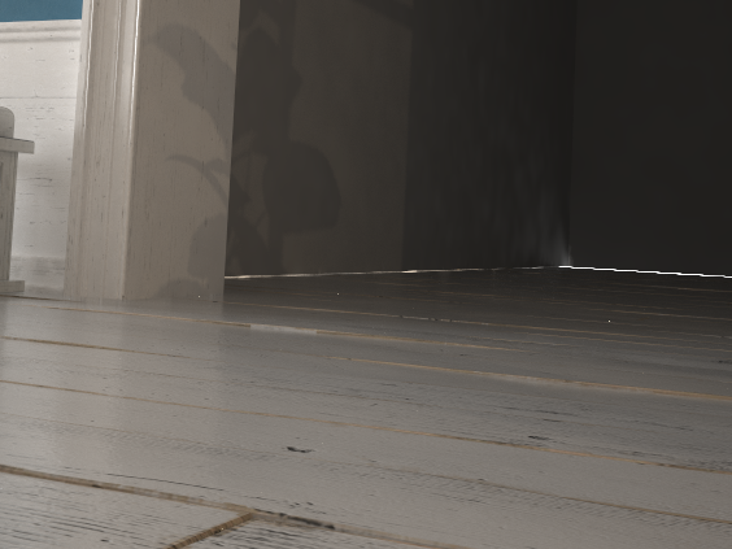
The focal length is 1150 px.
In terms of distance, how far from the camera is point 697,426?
111cm

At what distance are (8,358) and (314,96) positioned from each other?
9.73ft

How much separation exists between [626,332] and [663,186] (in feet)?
19.4

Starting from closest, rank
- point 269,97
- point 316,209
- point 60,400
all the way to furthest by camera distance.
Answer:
point 60,400, point 269,97, point 316,209

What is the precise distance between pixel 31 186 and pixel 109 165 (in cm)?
23

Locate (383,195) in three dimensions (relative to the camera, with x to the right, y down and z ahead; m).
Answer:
(0.07, -0.34, 4.87)

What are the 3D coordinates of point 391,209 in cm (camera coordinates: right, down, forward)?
(11, -28, 496)

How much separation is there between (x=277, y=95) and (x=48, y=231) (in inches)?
61.5

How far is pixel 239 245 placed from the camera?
147 inches

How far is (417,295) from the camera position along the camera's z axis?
10.5ft

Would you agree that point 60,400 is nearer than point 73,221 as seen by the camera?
Yes

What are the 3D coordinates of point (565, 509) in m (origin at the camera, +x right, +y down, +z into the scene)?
(0.12, 0.14, 0.74)

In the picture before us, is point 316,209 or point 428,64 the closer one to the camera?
point 316,209

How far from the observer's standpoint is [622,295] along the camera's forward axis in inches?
154

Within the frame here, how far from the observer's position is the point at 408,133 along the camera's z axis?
510cm

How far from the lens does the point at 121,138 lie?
7.83 ft

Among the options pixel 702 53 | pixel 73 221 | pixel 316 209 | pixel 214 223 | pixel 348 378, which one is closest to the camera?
pixel 348 378

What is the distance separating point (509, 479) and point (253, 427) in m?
0.24

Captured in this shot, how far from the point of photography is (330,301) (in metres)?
2.71

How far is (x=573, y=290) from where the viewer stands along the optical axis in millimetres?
4108

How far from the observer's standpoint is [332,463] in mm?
825

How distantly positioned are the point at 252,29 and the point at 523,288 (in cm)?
128

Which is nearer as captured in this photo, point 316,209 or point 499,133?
point 316,209
